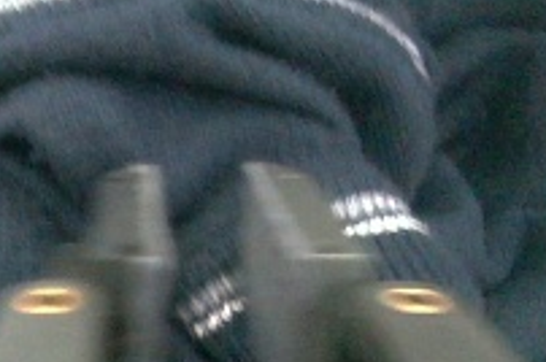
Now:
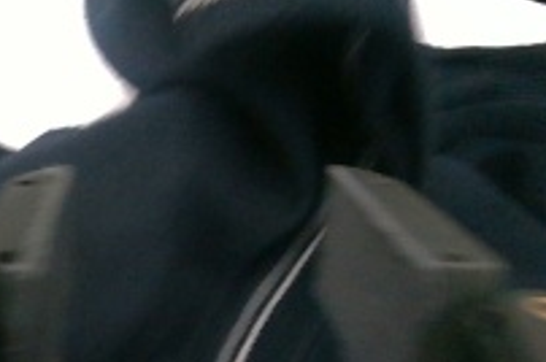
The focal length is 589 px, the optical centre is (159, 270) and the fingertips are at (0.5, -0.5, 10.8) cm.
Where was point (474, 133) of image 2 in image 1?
[475, 20]
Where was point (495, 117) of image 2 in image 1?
out of view
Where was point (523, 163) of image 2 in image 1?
[531, 60]
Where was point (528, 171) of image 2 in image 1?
[537, 70]
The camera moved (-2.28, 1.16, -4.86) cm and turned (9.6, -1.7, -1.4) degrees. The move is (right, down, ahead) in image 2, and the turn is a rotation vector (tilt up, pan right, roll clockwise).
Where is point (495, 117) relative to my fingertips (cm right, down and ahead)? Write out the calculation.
Same point in image 1: out of view, so can't triangulate
Estimated depth ~ 28.7 cm
Right of the camera ~ 16.6 cm
Down from the camera ~ -7.5 cm
From the fingertips = (right, down, depth) - fingertips = (16.6, -7.5, 28.7) - (0.5, -0.5, 10.8) = (16.1, -7.0, 17.9) cm
Between the fingers? no
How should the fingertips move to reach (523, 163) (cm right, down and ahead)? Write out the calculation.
Same point in image 1: (531, 60)
Lens distortion: small
Corrected for the turn = (531, 60) rotated by (-9.6, 1.7, 1.4) degrees = (543, 172)
Shift in x = 543 - 523 = 20 px
Pixels from centre = 543 - 159 = 384 px
Depth = (focal length * move right - pixels from centre * move ahead) / shift = (589 * (-2.28) - 384 * (-4.86)) / 20 = (-1342.92 - (-1866.24)) / 20 = 523.32 / 20 = 26.2 cm
Right of the camera = (x - centre x) * depth / focal length = (523 - 159) * 26.2 / 589 = 16.2 cm
Down from the camera = (y - centre y) * depth / focal length = (163 - 270) * 26.2 / 589 = -4.8 cm
From the fingertips = (right, down, depth) - fingertips = (16.2, -4.8, 26.2) - (0.5, -0.5, 10.8) = (15.7, -4.3, 15.4) cm
Between the fingers? no
